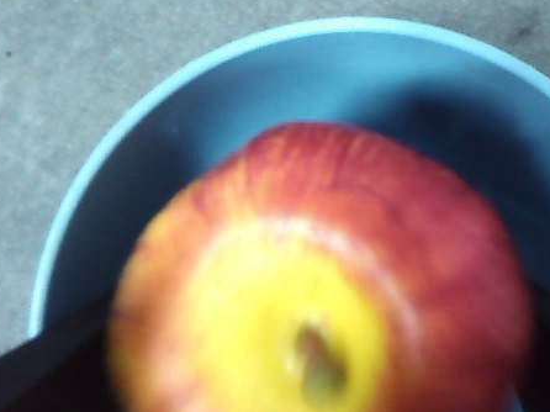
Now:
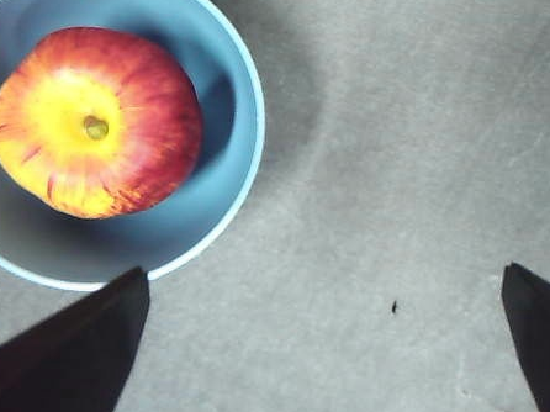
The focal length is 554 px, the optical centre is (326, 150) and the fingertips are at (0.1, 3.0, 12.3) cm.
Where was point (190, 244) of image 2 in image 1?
out of view
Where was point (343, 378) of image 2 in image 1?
out of view
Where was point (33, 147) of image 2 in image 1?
[186, 385]
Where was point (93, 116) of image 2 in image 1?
[319, 337]
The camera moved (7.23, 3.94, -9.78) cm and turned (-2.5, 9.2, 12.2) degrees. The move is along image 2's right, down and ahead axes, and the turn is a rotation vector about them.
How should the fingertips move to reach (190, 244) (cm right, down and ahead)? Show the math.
Same point in image 1: out of view, so can't triangulate
Depth by eye ~ 20.8 cm
Right of the camera = (x - centre x) * depth / focal length = (190 - 326) * 20.8 / 554 = -5.1 cm
Down from the camera = (y - centre y) * depth / focal length = (244 - 150) * 20.8 / 554 = 3.5 cm
From the fingertips = (right, down, depth) - fingertips = (-5.1, 3.5, 20.8) - (0.1, 3.0, 12.3) = (-5.2, 0.5, 8.5) cm
Between the fingers? no
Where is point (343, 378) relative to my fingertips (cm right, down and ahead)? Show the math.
Same point in image 1: out of view, so can't triangulate
Depth by eye ~ 25.3 cm
Right of the camera = (x - centre x) * depth / focal length = (343 - 326) * 25.3 / 554 = 0.8 cm
Down from the camera = (y - centre y) * depth / focal length = (378 - 150) * 25.3 / 554 = 10.4 cm
From the fingertips = (right, down, depth) - fingertips = (0.8, 10.4, 25.3) - (0.1, 3.0, 12.3) = (0.7, 7.4, 13.0) cm
Between the fingers? no
